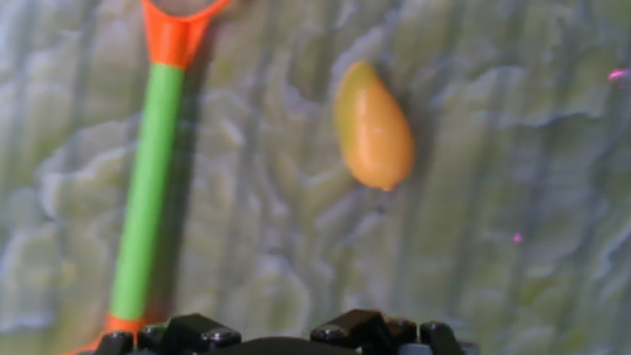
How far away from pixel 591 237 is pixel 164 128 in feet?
0.98

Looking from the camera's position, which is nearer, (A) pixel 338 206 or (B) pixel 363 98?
(B) pixel 363 98

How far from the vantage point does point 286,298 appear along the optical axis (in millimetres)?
408

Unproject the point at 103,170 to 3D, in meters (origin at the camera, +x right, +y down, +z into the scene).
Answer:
(-0.147, -0.005, 0.390)

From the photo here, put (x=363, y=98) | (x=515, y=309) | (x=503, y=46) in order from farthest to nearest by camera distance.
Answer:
(x=515, y=309) > (x=503, y=46) > (x=363, y=98)

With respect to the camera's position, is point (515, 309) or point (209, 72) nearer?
point (209, 72)

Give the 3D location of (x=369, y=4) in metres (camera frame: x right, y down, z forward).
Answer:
(0.036, -0.115, 0.379)

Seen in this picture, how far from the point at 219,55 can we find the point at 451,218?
0.20m

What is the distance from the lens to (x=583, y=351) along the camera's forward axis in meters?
0.42

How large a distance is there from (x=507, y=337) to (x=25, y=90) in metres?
0.38

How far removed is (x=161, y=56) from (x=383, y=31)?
14.7cm

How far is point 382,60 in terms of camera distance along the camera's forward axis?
1.263 feet

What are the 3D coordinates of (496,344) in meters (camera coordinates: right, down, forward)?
(0.127, 0.117, 0.417)

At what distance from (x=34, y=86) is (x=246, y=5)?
15.4 cm

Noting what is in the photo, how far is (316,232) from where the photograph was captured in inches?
15.80

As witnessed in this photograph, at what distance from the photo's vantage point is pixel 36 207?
15.44 inches

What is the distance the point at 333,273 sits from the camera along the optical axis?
1.332 ft

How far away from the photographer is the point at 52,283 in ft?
1.31

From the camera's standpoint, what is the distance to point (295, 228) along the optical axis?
0.40m

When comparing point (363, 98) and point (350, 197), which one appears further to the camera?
point (350, 197)

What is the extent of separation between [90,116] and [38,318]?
5.93 inches

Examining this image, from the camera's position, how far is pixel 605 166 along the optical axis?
1.312ft

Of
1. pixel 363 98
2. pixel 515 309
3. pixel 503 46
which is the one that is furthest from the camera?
pixel 515 309
